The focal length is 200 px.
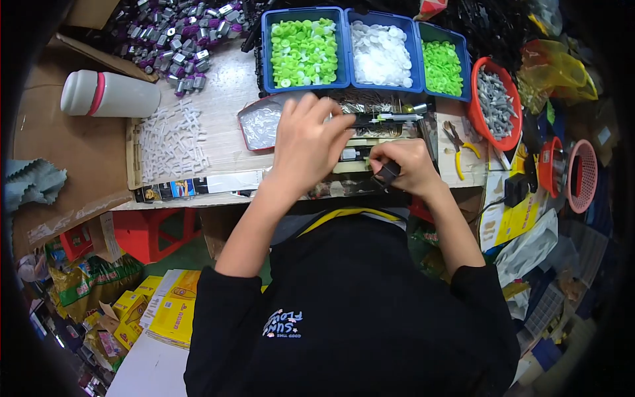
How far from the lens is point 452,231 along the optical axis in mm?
256

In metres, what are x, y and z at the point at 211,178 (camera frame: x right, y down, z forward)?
(-0.180, -0.026, 0.316)

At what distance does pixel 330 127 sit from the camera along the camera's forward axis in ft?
0.68

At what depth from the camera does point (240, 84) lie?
286 mm

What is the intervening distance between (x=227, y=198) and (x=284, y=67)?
23.2 cm

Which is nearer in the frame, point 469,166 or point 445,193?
point 445,193

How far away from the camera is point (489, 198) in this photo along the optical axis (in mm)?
356

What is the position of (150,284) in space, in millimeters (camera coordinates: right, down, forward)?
(-1207, 658, 987)

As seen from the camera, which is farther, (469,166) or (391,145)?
(469,166)

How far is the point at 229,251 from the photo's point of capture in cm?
25.9

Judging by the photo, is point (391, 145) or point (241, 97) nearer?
point (391, 145)

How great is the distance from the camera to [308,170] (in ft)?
0.72

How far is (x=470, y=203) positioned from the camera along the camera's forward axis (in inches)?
18.39

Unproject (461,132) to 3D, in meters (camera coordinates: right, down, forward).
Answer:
(0.299, -0.127, 0.328)

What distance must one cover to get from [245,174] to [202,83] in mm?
188

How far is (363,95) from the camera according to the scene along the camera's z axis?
294mm

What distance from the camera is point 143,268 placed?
116.5 cm

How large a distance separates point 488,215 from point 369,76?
43.4cm

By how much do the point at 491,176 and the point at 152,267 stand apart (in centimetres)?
205.4

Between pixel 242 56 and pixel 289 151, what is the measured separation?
0.726 feet

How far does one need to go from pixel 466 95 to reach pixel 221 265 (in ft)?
1.67
